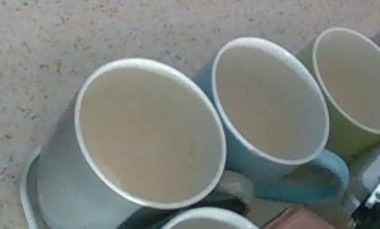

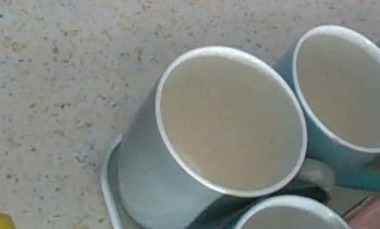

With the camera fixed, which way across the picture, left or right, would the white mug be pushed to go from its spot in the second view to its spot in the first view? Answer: left
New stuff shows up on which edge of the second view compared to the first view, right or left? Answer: left
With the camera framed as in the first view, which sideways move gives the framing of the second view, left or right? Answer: left
